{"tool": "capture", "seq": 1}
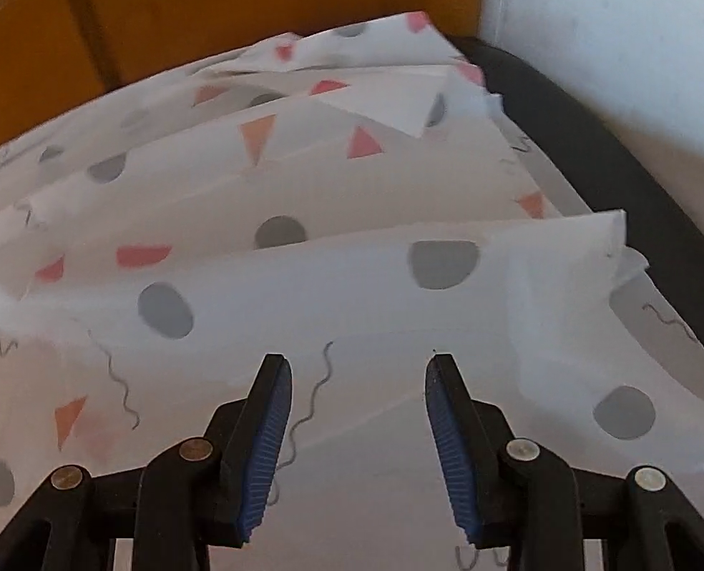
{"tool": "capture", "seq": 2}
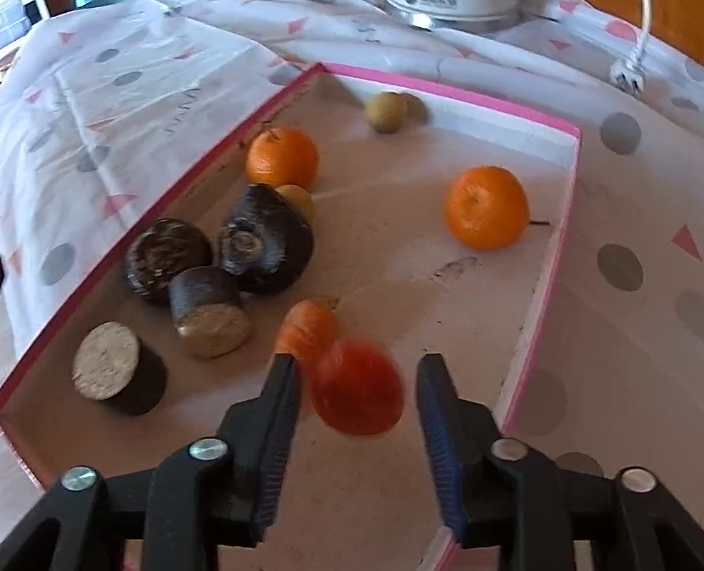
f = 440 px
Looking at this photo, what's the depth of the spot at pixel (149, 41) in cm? 42.6 centimetres.
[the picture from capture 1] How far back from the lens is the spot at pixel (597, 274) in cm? 20.4 centimetres.
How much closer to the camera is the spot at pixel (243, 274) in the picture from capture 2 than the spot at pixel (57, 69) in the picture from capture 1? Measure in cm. 8.8 centimetres.
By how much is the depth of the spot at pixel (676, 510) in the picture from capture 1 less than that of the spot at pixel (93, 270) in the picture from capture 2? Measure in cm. 13.1 centimetres.
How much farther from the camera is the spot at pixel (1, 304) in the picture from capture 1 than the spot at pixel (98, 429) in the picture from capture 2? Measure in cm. 6.2 centimetres.
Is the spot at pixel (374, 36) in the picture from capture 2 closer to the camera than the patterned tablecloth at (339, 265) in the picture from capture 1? No.
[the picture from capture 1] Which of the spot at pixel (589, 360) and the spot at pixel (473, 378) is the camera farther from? The spot at pixel (473, 378).
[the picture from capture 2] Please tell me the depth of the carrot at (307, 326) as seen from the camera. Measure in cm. 17.6 centimetres.
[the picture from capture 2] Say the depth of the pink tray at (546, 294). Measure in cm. 16.5 centimetres.
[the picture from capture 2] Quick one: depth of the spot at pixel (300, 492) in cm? 15.6 centimetres.
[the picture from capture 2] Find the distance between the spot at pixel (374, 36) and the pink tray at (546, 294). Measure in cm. 30.6 centimetres.
